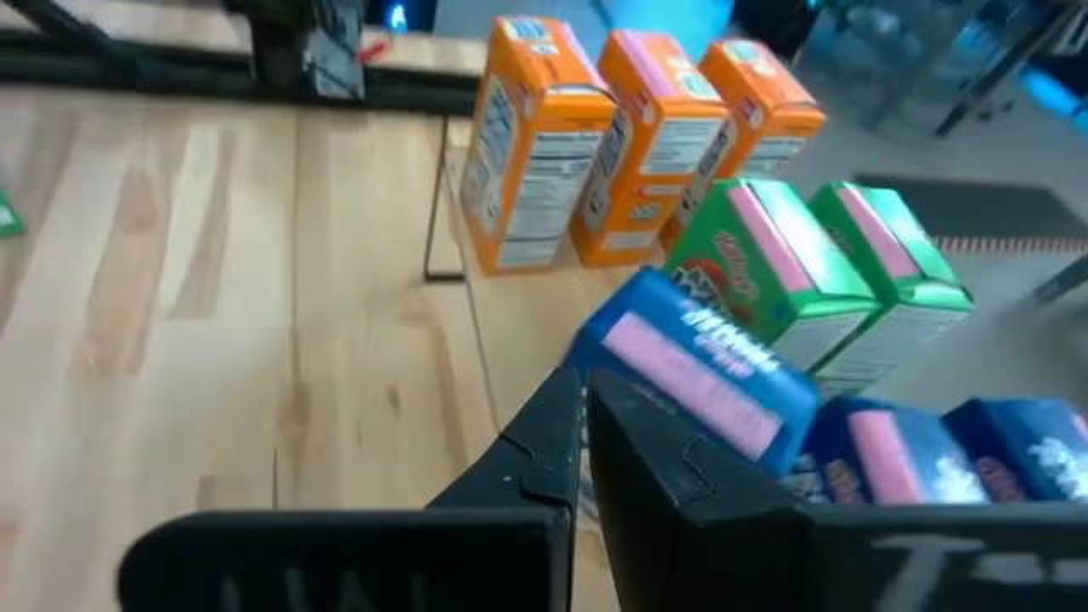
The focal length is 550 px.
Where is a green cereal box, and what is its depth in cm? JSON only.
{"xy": [757, 262], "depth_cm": 21.7}
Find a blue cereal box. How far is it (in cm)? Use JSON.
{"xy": [1022, 436], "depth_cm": 18.4}
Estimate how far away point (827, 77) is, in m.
3.17
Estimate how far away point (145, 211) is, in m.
0.47
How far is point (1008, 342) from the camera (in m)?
2.02
